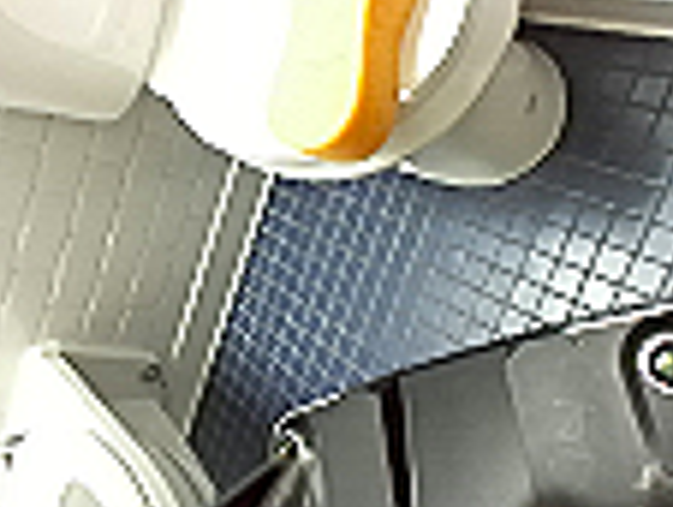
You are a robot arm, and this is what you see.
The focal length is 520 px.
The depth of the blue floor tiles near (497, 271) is 35.6 inches.
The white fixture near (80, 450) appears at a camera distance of 35.4 inches.
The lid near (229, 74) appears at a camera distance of 28.3 inches.
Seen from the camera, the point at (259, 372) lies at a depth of 51.6 inches.
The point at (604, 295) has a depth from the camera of 30.6 inches.
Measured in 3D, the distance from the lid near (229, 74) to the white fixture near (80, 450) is 25.9 inches.
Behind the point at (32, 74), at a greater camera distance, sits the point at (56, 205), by 10.0 inches.
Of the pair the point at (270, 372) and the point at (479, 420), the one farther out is the point at (270, 372).
